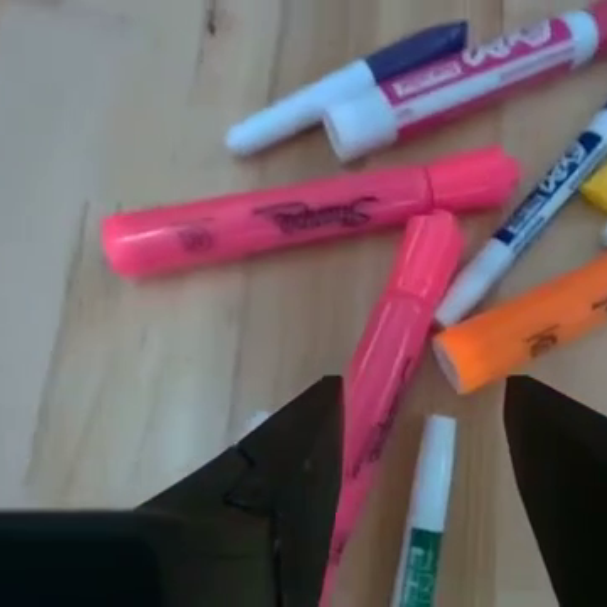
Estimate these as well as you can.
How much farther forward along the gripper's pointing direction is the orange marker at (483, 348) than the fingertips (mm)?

40 mm

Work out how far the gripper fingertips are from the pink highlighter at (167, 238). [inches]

3.6 in

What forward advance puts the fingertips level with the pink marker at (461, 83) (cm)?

8.8 cm

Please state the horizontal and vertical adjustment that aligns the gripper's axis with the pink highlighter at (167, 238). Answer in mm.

Left 70 mm / up 21 mm

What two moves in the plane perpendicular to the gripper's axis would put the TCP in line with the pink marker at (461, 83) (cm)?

Right 1.5 cm / up 6.3 cm

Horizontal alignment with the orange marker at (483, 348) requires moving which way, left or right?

Right

